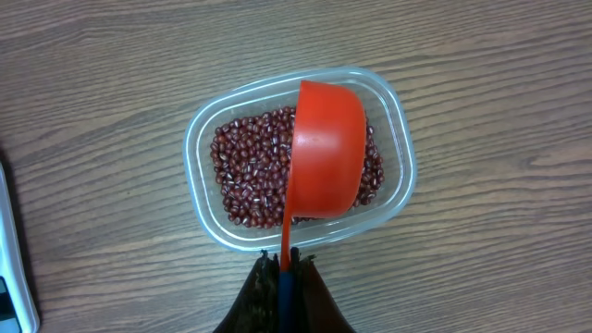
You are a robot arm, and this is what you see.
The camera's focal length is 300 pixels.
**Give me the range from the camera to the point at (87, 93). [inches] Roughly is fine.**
From the viewpoint of this photo, the point at (87, 93) is 11in away.

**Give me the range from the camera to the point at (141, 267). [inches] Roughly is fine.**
From the viewpoint of this photo, the point at (141, 267) is 11in away.

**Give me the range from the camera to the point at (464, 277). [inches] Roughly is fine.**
From the viewpoint of this photo, the point at (464, 277) is 11in away.

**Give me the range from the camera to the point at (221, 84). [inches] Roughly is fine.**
From the viewpoint of this photo, the point at (221, 84) is 11in away.

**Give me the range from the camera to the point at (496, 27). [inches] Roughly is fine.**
From the viewpoint of this photo, the point at (496, 27) is 12in away.

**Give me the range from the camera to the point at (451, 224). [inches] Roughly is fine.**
From the viewpoint of this photo, the point at (451, 224) is 11in away.

